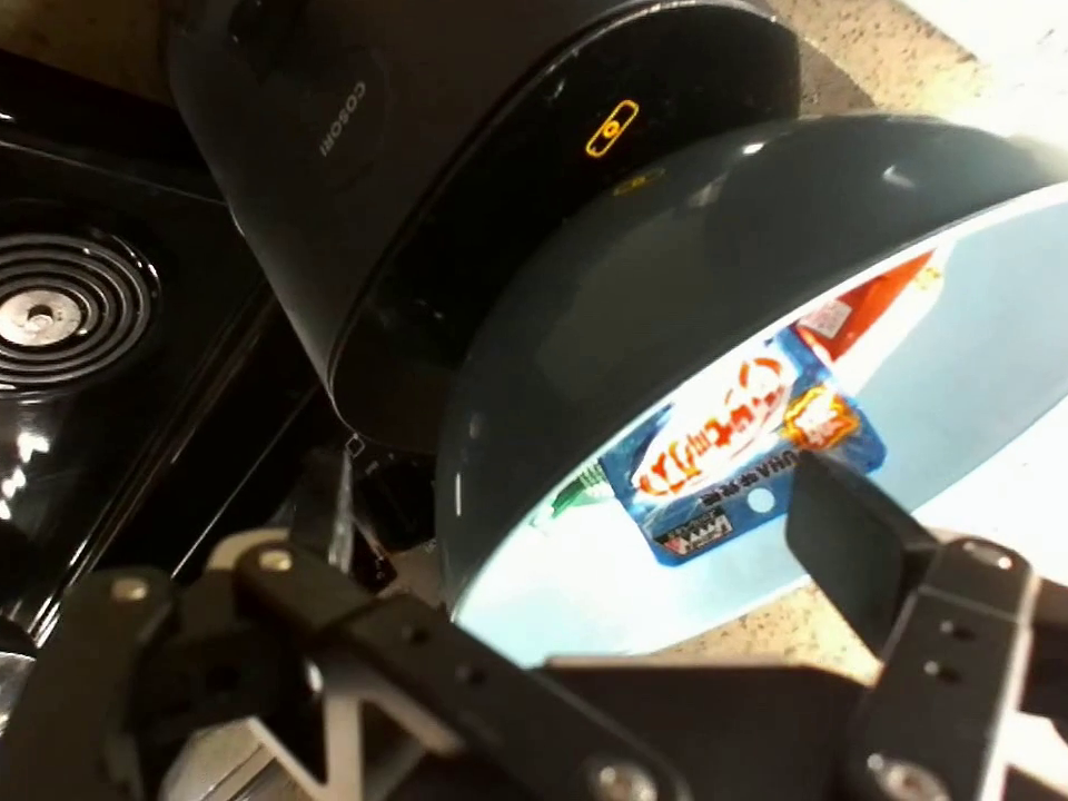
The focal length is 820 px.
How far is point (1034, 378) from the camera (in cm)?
35.7
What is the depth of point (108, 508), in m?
0.78
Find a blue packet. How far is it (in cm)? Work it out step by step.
Pixel: (699, 471)
Endpoints: (620, 502), (841, 393)
Size in pixels = √((841 − 620)² + (502 − 393)²) = 246 px
Real size ≈ 8.1 cm
Depth = focal length × real size ÷ size in pixels = 820 × 8.1 ÷ 246 = 27.0 cm
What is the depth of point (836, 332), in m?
0.26
